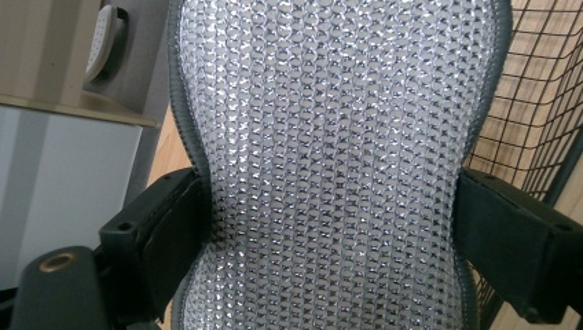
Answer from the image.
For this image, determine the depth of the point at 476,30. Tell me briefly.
About 7.3 cm from the camera.
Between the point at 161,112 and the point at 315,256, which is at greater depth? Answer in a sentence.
The farther one is the point at 161,112.
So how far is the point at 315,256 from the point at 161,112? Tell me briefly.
Around 142.7 cm, point to point.
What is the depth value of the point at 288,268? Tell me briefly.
Estimated at 8.2 cm.
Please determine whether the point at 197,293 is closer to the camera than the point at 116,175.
Yep.
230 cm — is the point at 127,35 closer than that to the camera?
Yep.
